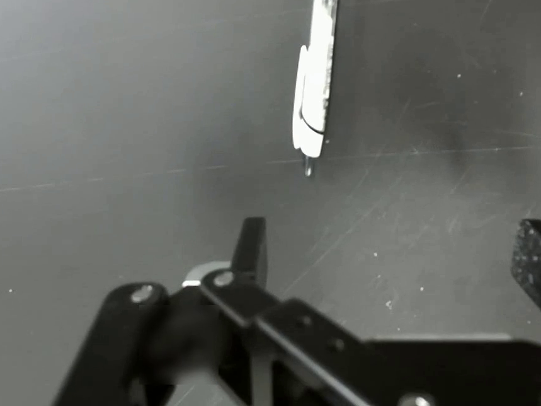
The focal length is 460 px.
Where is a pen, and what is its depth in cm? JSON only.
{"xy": [313, 75], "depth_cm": 21.1}
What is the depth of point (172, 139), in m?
0.223
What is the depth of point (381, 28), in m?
0.206
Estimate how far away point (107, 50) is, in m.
0.212
